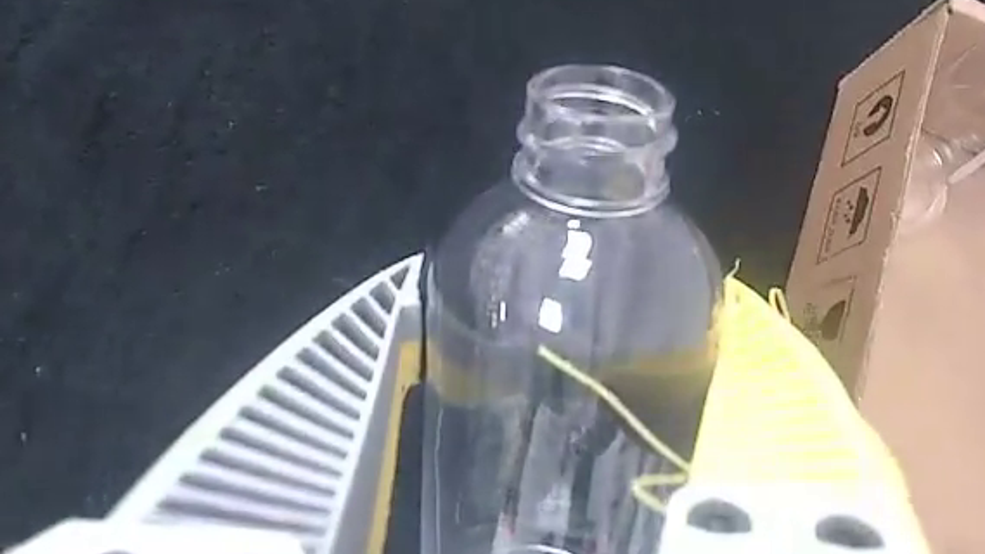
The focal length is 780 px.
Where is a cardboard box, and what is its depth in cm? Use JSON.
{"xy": [963, 326], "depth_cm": 23.3}
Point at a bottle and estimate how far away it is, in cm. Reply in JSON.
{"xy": [572, 260], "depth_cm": 10.9}
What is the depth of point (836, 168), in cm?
23.3
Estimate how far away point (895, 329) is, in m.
0.228
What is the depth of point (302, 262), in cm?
20.1
